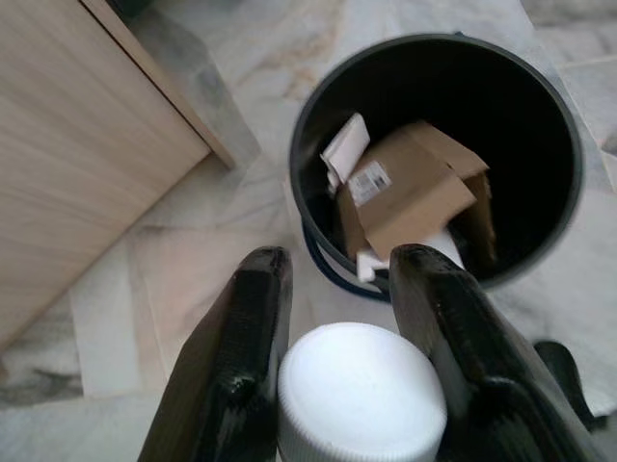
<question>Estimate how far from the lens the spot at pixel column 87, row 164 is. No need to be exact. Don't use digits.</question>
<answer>Forty-seven centimetres.</answer>
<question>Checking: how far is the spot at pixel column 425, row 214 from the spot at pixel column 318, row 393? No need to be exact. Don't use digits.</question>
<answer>Thirty-five centimetres.</answer>
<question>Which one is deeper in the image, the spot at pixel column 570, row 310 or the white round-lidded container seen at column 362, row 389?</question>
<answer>The spot at pixel column 570, row 310.</answer>
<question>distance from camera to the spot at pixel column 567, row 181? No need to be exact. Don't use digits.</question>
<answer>Thirty-eight centimetres.</answer>
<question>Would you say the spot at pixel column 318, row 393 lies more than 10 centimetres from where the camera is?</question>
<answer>No.</answer>
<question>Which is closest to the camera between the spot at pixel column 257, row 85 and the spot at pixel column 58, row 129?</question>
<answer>The spot at pixel column 58, row 129.</answer>
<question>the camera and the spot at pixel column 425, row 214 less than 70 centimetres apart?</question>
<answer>Yes.</answer>
